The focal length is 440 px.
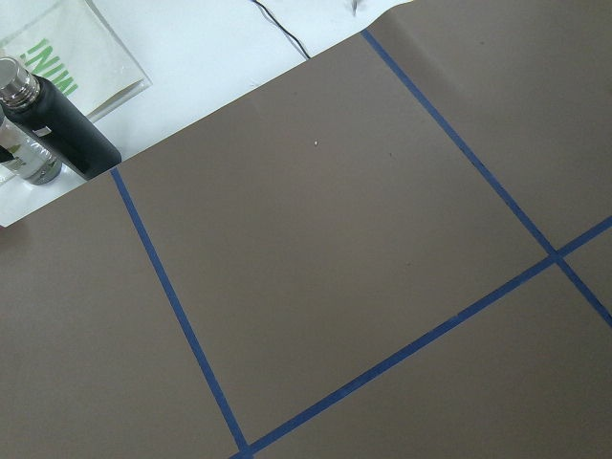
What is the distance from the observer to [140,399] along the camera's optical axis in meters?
0.495

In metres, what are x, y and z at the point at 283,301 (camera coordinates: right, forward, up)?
(-0.027, 0.515, -0.081)

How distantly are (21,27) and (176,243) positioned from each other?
62.7cm

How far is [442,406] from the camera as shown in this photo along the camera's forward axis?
45.9 cm

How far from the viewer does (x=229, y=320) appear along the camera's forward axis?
0.515m

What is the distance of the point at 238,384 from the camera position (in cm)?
48.9

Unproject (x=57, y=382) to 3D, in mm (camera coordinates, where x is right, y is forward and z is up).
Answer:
(-287, 512, -173)

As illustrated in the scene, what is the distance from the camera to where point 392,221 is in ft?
1.754

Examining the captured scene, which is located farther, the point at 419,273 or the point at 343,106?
the point at 343,106

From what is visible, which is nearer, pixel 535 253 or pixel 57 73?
pixel 535 253

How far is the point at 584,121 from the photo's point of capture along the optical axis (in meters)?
0.552

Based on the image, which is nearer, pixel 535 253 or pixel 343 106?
pixel 535 253

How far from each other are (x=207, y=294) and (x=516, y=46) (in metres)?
0.523

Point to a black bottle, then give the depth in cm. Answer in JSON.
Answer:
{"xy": [60, 126], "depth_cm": 57.8}

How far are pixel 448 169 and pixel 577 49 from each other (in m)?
0.252

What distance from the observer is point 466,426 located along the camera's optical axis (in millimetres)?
451

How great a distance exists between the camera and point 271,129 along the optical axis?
0.598 meters

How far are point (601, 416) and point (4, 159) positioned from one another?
0.813 m
